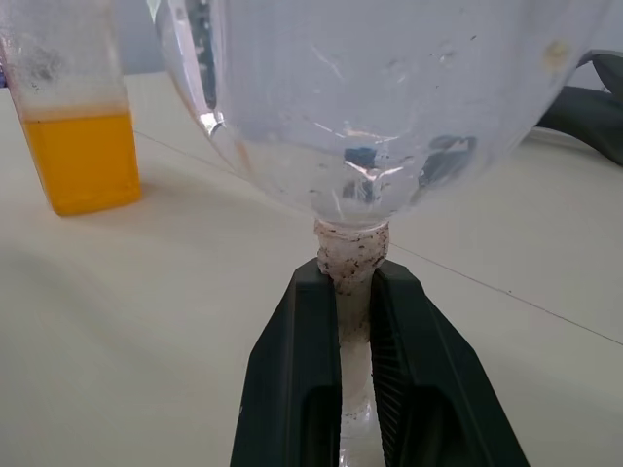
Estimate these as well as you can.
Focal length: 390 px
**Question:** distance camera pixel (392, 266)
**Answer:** 8.4 cm or so.

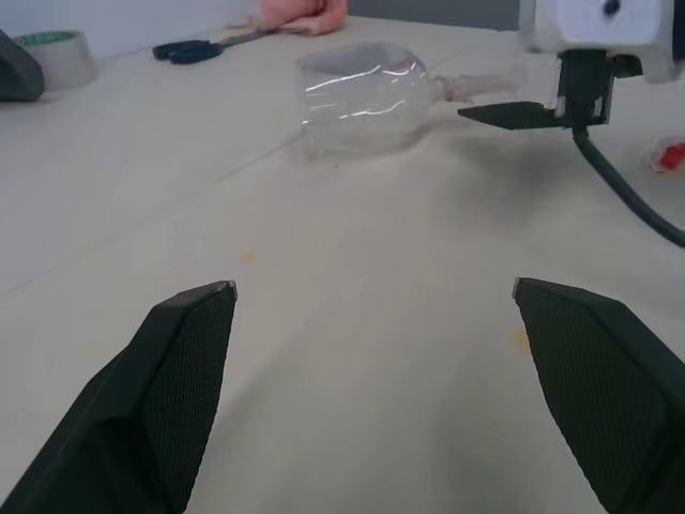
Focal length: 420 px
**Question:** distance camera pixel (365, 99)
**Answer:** 27.1 cm or so.

